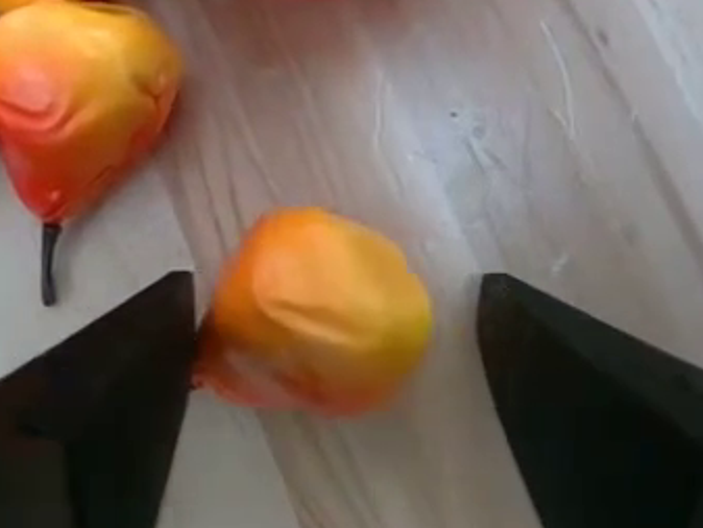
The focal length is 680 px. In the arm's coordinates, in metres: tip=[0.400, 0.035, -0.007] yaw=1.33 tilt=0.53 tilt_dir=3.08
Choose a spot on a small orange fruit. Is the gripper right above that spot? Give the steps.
Small orange fruit: at (316, 314)
Going straight down, the gripper lands at: (341, 300)
Gap right in the image ~ -0.004 m
Gap up in the image ~ -0.002 m
Image right, in the arm's axes = (cos(yaw), sin(yaw)) = (cos(1.33), sin(1.33)) = (0.238, 0.971)
Image up, in the arm's axes = (-sin(yaw), cos(yaw)) = (-0.971, 0.238)
Move = gap right * image right + gap up * image up = -0.004 * (0.238, 0.971) + (-0.002) * (-0.971, 0.238) = (0.001, -0.004) m
New position = tip + move = (0.400, 0.035) + (0.001, -0.004) = (0.401, 0.031) m
Length of the move = sqrt(0.001**2 + (-0.004)**2) = 0.004 m
Lined up (within 0.02 m)? 0.004 < 0.02, so yes
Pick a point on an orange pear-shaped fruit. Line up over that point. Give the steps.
Orange pear-shaped fruit: at (76, 99)
Going straight down, the gripper lands at: (341, 300)
Gap right in the image ~ -0.037 m
Gap up in the image ~ 0.027 m
Image right, in the arm's axes = (cos(yaw), sin(yaw)) = (cos(1.33), sin(1.33)) = (0.238, 0.971)
Image up, in the arm's axes = (-sin(yaw), cos(yaw)) = (-0.971, 0.238)
Move = gap right * image right + gap up * image up = -0.037 * (0.238, 0.971) + 0.027 * (-0.971, 0.238) = (-0.035, -0.030) m
New position = tip + move = (0.400, 0.035) + (-0.035, -0.030) = (0.365, 0.005) m
Length of the move = sqrt((-0.035)**2 + (-0.030)**2) = 0.046 m
Lined up to begin with (within 0.02 m)? 0.046 >= 0.02, so no
